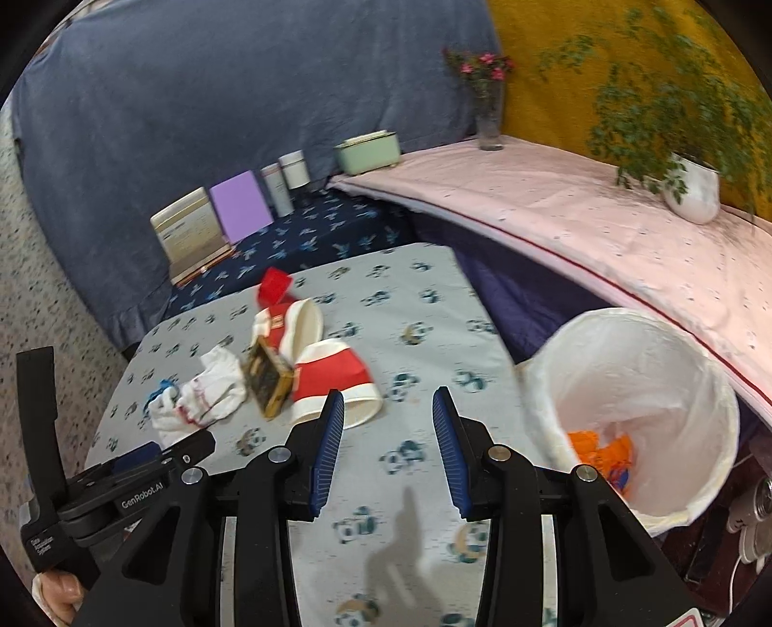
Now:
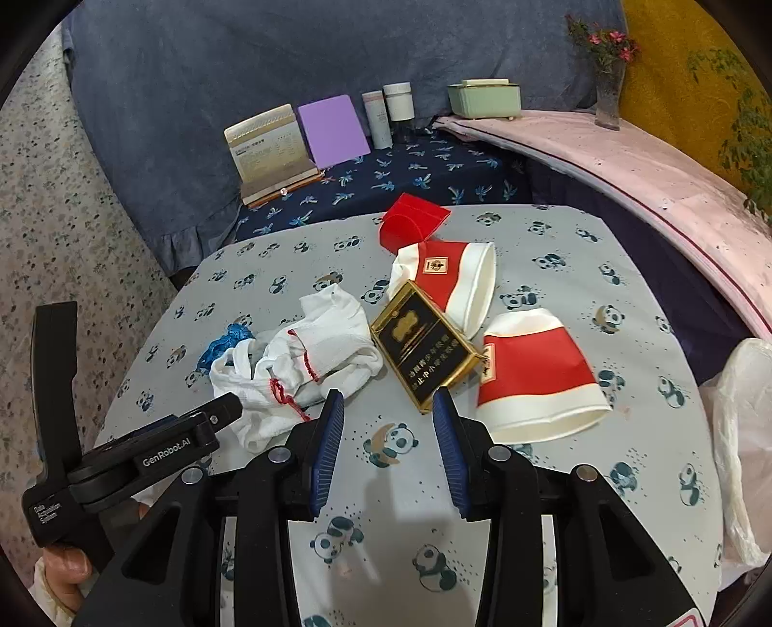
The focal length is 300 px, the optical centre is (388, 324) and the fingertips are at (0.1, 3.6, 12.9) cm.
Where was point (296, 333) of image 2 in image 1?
[199, 380]
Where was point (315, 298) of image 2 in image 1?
[208, 356]
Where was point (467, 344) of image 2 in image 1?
[283, 371]
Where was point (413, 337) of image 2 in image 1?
[259, 372]
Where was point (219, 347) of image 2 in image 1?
[155, 397]
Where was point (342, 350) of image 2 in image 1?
[223, 387]
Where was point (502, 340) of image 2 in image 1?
[305, 365]
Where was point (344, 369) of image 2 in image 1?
[225, 398]
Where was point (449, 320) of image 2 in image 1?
[278, 357]
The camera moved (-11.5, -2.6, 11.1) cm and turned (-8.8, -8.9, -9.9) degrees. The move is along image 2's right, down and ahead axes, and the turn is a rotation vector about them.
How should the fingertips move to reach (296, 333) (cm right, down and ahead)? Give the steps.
Same point in image 1: (199, 380)
Lens distortion: too large to triangulate
Estimated depth ≈ 24.6 cm
Right of the camera ≈ -7.8 cm
Down from the camera ≈ 0.7 cm
Offset = (right, down, depth) - fingertips = (-7.8, 0.7, 24.6) - (0.1, 3.6, 12.9) = (-7.9, -2.9, 11.7) cm
Between the fingers? no
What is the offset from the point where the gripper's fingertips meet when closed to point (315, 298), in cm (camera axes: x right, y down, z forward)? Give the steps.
Same point in image 1: (208, 356)
Lens distortion: too large to triangulate
Estimated depth ≈ 25.8 cm
Right of the camera = (x - centre x) × depth / focal length = (315 - 388) × 25.8 / 300 = -6.3 cm
Down from the camera = (y - centre y) × depth / focal length = (298 - 324) × 25.8 / 300 = -2.2 cm
Offset = (right, down, depth) - fingertips = (-6.3, -2.2, 25.8) - (0.1, 3.6, 12.9) = (-6.4, -5.8, 12.9) cm
Between the fingers? no
